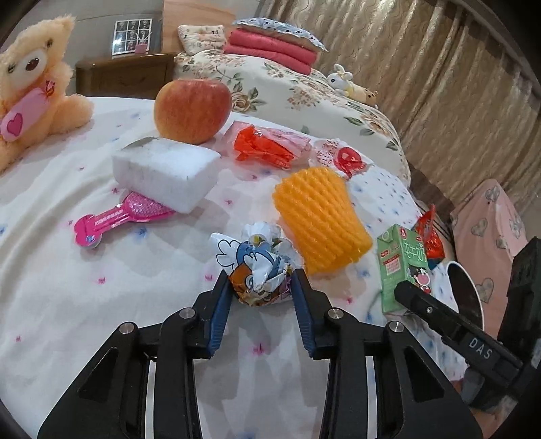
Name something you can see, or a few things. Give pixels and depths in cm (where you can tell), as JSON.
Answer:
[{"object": "yellow foam fruit net", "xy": [320, 216]}, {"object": "spotted cloth", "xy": [85, 270], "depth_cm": 10.0}, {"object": "white-and-red wrapper", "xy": [342, 155], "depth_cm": 21.6}, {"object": "red plastic packet", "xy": [267, 149], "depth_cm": 21.5}, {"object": "apple", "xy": [193, 110], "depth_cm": 17.6}, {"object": "crumpled cartoon wrapper", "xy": [257, 267], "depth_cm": 10.4}]

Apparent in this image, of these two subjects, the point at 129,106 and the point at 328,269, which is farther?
the point at 129,106

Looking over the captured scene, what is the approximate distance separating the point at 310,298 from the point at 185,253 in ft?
0.292

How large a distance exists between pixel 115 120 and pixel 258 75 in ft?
2.755

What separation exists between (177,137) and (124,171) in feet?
0.303

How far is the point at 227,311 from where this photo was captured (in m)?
0.095

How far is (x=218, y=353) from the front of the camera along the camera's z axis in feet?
0.330

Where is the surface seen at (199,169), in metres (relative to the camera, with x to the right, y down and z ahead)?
(-0.039, -0.034, 0.127)

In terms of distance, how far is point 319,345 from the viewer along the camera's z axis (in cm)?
6.3

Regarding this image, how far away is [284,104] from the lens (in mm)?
828

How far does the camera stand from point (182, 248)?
138 mm

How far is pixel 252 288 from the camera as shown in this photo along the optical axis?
0.101 metres

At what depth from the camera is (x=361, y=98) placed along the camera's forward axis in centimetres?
102.2

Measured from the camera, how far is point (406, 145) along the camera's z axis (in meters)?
1.487

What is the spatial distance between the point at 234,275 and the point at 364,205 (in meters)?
0.209

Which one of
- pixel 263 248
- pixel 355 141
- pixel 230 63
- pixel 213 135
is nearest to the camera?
pixel 263 248

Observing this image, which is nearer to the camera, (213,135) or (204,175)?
(204,175)

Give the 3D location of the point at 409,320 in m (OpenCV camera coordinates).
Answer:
(0.147, 0.097, 0.149)
